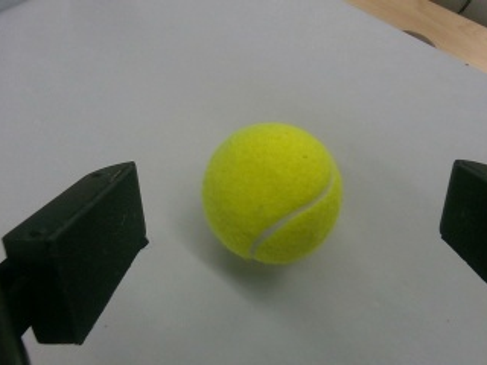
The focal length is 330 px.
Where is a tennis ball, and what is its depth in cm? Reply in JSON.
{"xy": [273, 189], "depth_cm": 13.3}
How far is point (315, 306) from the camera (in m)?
0.170
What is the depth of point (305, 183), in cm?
13.4
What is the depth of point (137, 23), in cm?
25.9
